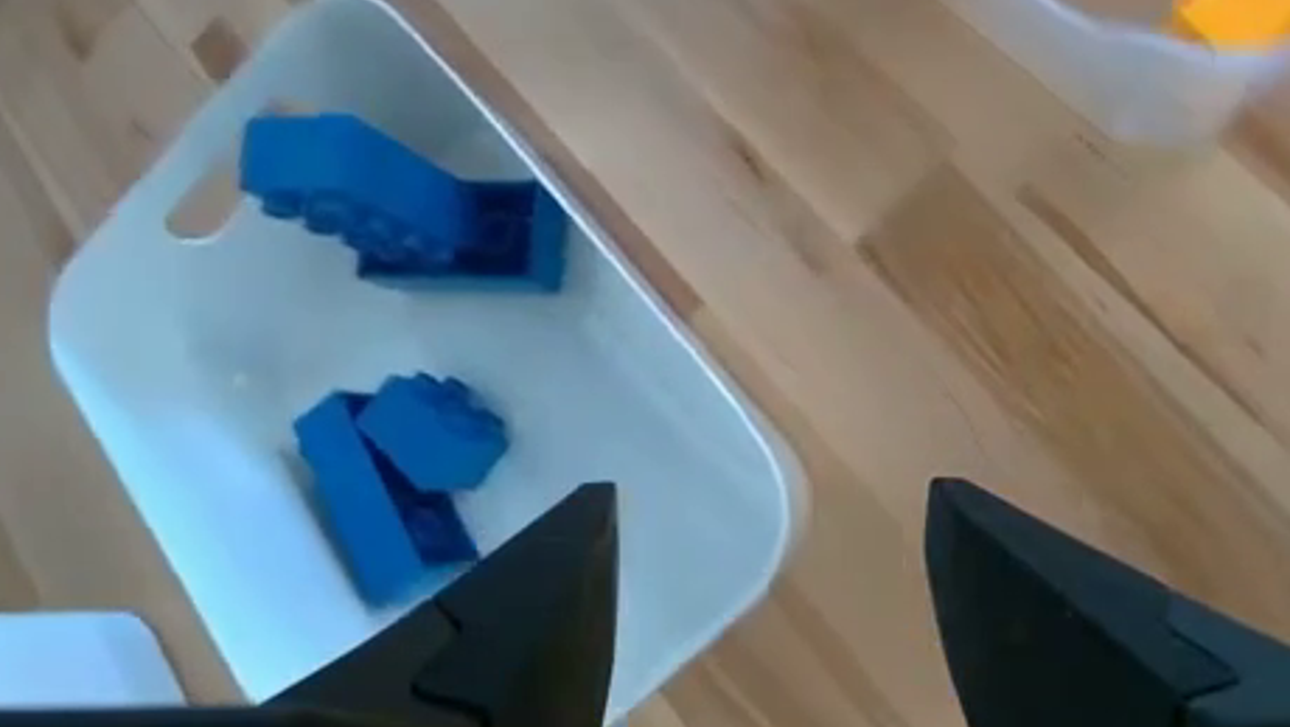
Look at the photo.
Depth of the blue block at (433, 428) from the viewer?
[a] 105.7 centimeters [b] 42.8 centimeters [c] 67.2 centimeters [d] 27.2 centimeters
[d]
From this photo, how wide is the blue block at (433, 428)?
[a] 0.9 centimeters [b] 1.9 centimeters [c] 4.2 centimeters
[c]
